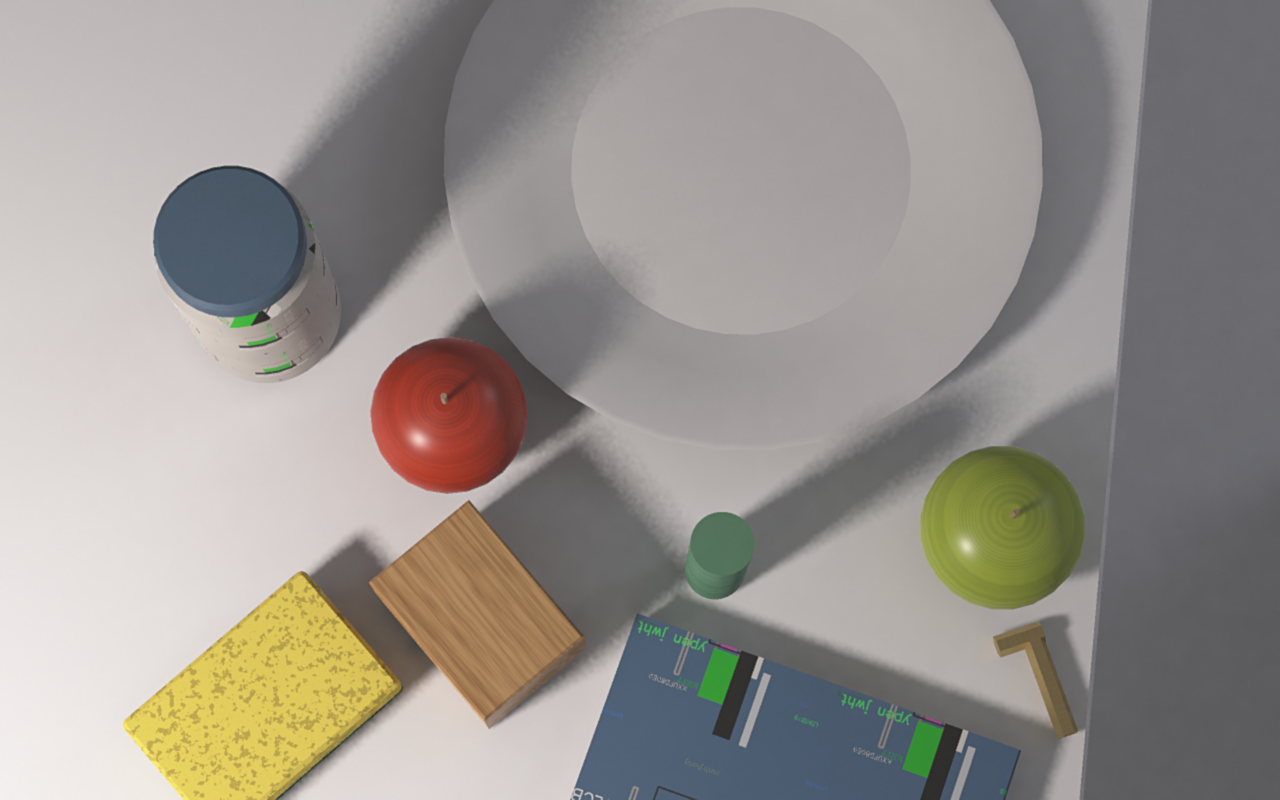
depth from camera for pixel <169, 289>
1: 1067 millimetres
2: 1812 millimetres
1

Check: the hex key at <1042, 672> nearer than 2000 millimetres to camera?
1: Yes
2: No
1

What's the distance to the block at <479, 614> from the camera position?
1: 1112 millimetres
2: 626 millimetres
1

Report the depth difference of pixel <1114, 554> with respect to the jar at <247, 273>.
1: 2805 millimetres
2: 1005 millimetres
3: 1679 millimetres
2

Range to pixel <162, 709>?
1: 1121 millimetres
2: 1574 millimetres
1

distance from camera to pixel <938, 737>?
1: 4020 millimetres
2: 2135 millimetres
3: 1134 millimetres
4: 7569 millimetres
3

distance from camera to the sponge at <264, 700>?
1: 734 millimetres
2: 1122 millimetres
2

